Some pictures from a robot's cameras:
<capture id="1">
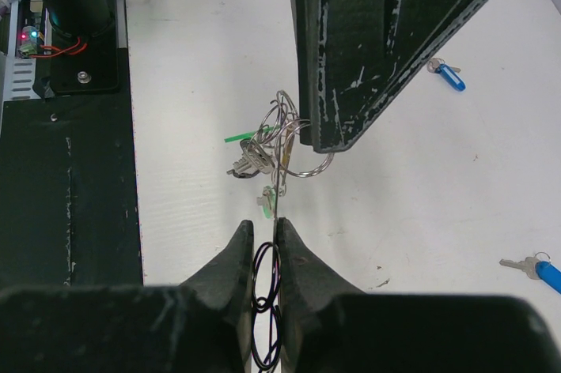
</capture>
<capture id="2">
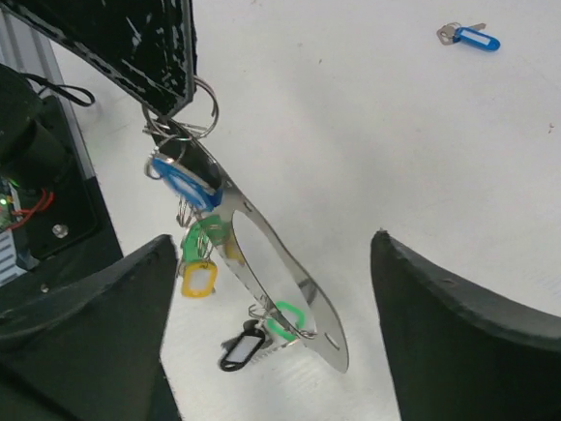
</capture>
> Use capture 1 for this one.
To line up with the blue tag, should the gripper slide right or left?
right
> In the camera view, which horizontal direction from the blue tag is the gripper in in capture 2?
left
